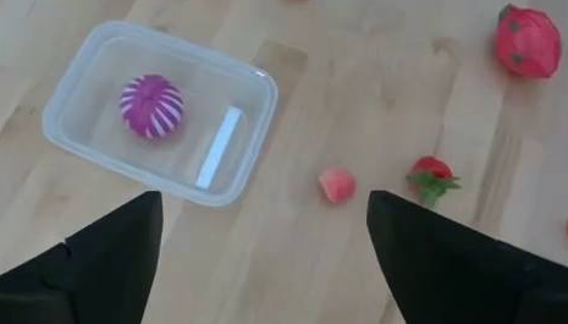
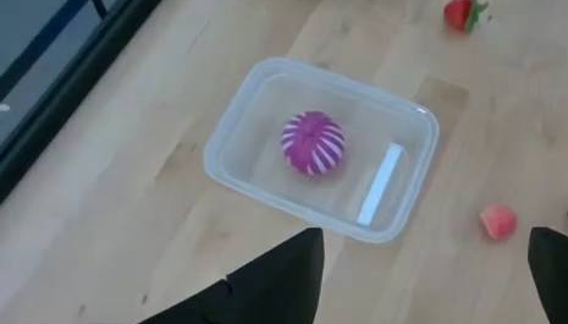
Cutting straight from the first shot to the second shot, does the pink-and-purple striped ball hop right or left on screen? right
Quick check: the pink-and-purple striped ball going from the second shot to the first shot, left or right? left
